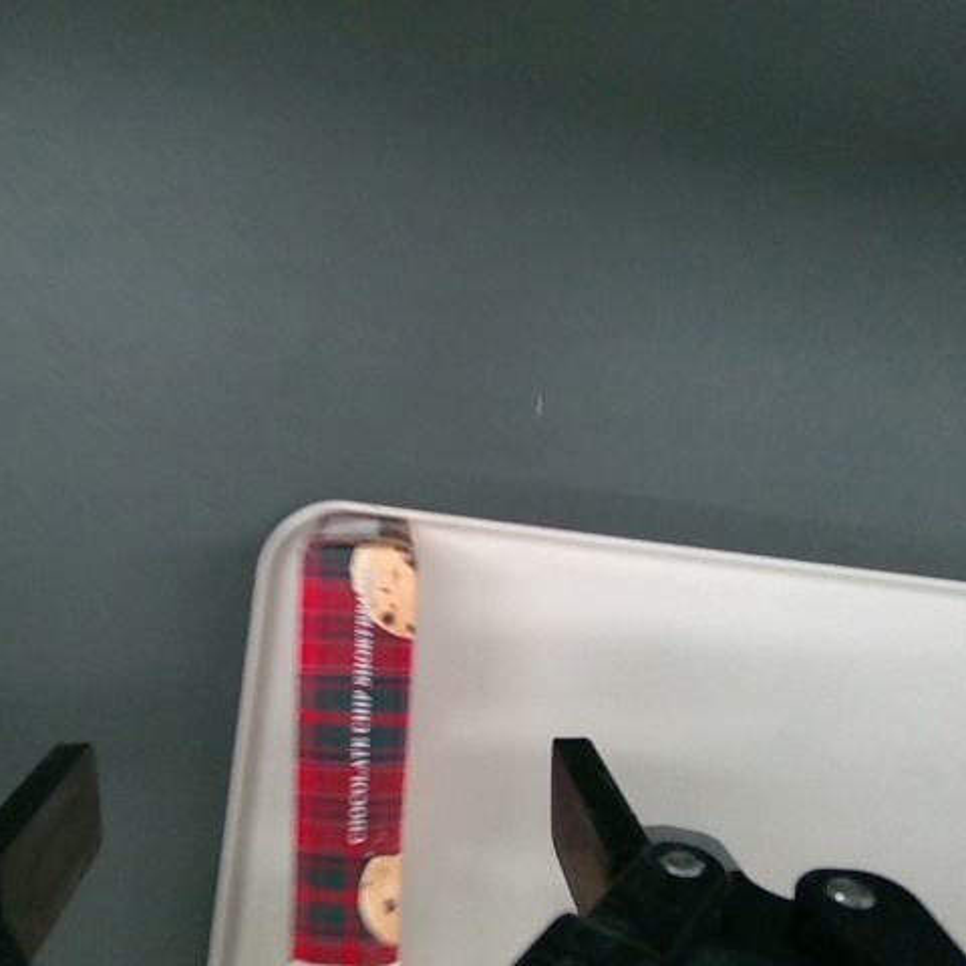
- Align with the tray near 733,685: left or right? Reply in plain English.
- For the tray near 733,685, it's right.
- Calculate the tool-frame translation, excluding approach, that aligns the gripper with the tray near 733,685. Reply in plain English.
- Shift 15.8 cm right and 5.0 cm down.
